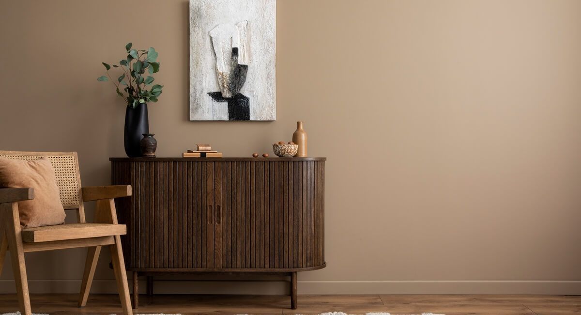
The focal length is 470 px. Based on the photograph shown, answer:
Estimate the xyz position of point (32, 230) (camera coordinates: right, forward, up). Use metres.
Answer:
(-1.14, 2.08, -0.32)

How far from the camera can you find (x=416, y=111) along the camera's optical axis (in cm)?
303

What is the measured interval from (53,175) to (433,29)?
7.97ft

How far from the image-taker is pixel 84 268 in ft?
9.18

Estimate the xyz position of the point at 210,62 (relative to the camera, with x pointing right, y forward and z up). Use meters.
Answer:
(-0.51, 3.02, 0.60)

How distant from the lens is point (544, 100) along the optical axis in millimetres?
3025

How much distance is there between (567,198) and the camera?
3.01m

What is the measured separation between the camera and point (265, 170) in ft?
8.72

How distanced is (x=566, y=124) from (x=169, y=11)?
8.69 ft

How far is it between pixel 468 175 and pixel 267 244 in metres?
1.37

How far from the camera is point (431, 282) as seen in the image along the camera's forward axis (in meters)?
2.99

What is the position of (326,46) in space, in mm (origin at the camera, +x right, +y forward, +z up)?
(229, 3043, 715)

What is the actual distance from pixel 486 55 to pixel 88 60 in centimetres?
256

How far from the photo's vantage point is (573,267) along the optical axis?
2.99m

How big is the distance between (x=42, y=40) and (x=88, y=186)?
0.99m

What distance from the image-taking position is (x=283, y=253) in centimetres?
265

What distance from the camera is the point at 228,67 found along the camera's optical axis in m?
3.02

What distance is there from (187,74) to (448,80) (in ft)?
5.51
